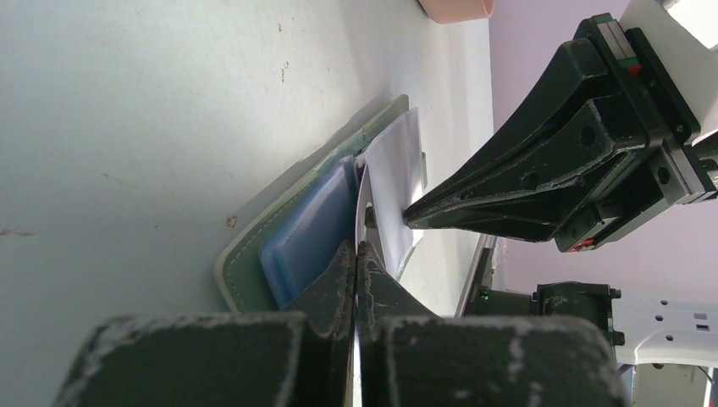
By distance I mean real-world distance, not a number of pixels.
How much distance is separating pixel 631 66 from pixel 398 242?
0.428 ft

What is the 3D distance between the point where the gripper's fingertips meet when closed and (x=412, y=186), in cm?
8.7

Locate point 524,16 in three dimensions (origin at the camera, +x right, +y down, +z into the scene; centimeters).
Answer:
(24.4, -28.1, 53.8)

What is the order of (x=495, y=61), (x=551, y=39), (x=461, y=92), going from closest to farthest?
(x=461, y=92), (x=551, y=39), (x=495, y=61)

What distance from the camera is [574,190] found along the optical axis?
0.164 m

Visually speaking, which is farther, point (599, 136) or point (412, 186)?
point (412, 186)

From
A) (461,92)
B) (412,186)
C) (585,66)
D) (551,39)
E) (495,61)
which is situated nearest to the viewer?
(585,66)

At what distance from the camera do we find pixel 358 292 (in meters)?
0.094

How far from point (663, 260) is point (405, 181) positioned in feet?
2.183

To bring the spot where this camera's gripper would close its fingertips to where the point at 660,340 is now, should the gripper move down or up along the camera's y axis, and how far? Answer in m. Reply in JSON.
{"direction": "down", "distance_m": 0.108}

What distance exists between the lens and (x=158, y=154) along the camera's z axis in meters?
0.091

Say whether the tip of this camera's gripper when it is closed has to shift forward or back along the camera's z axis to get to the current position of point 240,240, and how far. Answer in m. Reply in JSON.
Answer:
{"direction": "back", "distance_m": 0.037}

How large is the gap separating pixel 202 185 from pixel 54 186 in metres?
0.035

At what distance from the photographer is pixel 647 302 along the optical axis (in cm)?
35.5

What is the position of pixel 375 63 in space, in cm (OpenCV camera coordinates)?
(0.8, -7.7, 19.7)

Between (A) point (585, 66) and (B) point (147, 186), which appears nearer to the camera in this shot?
(B) point (147, 186)

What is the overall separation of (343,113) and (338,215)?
0.052 meters

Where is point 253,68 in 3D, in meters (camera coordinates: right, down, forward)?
(-0.035, -0.044, 0.118)

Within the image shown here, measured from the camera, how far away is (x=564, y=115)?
147mm

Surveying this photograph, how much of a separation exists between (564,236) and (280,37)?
16.9cm

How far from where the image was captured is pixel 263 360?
0.102 feet

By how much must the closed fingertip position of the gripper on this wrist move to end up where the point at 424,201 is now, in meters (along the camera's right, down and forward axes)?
(0.037, -0.020, 0.053)

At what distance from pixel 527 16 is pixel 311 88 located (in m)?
0.528

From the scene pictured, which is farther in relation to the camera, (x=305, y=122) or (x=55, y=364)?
(x=305, y=122)

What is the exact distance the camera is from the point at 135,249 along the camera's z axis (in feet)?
0.282

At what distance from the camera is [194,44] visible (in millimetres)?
98

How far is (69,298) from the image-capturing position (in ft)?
0.245
